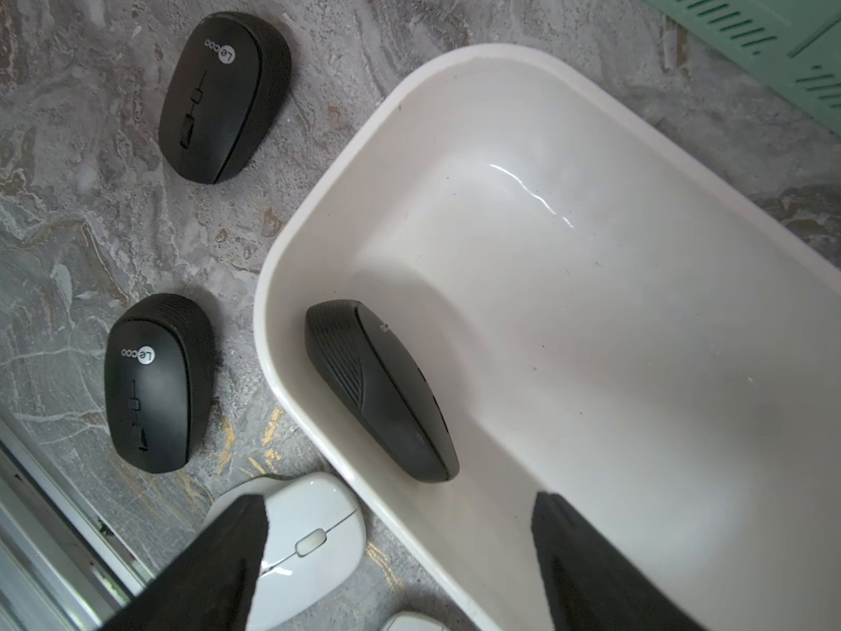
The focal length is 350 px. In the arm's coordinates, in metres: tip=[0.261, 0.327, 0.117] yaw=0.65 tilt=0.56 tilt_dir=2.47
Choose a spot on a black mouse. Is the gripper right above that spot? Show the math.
Black mouse: pixel (382, 393)
Where the gripper would land: (423, 454)
Gap right in the image ≈ -0.017 m
Gap up in the image ≈ 0.023 m
Image right, in the arm's axes = (cos(yaw), sin(yaw)) = (cos(0.65), sin(0.65)) = (0.796, 0.605)
Image up, in the arm's axes = (-sin(yaw), cos(yaw)) = (-0.605, 0.796)
Move = gap right × image right + gap up × image up = -0.017 × (0.796, 0.605) + 0.023 × (-0.605, 0.796) = (-0.027, 0.008) m
New position = tip + move = (0.261, 0.327) + (-0.027, 0.008) = (0.234, 0.335) m
Distance to move = √((-0.027)² + 0.008²) = 0.028 m
Lined up (within 0.02 m)? 0.028 ≥ 0.02, so no
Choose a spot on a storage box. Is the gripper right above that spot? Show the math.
Storage box: pixel (265, 327)
Where the gripper would land: (423, 454)
Gap right in the image ≈ -0.065 m
Gap up in the image ≈ 0.047 m
Image right, in the arm's axes = (cos(yaw), sin(yaw)) = (cos(0.65), sin(0.65)) = (0.796, 0.605)
Image up, in the arm's axes = (-sin(yaw), cos(yaw)) = (-0.605, 0.796)
Move = gap right × image right + gap up × image up = -0.065 × (0.796, 0.605) + 0.047 × (-0.605, 0.796) = (-0.080, -0.002) m
New position = tip + move = (0.261, 0.327) + (-0.080, -0.002) = (0.181, 0.325) m
Distance to move = √((-0.080)² + (-0.002)²) = 0.080 m
Lined up (within 0.02 m)? 0.080 ≥ 0.02, so no
